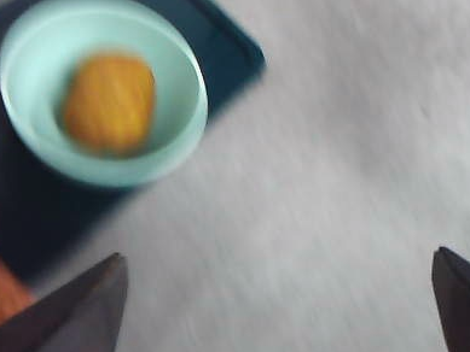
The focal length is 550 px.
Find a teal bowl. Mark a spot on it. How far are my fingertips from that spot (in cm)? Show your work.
Where the fingertips would meet: pixel (286, 265), depth ~ 12.3 cm
Teal bowl: pixel (68, 28), depth ~ 36.4 cm
Forward = object depth - fingertip depth = 36.4 - 12.3 = 24.1 cm
Right of the fingertips ~ -14.3 cm
Down from the fingertips ~ -10.0 cm
Total distance = sqrt(forward**2 + right**2 + down**2) = sqrt(24.1**2 + (-14.3)**2 + (-10.0)**2) = 29.8 cm
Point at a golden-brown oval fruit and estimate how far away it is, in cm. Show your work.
Position in the image: (110, 100)
Opposite edges: (100, 153), (118, 53)
Size in the image = sqrt((118 - 100)**2 + (153 - 53)**2) = 102 px
Actual size ~ 7.0 cm
Distance = focal length * actual size / size in the image = 550 * 7.0 / 102 = 37.7 cm
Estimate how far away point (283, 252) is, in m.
0.403
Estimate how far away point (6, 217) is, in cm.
33.9
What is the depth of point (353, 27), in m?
0.535
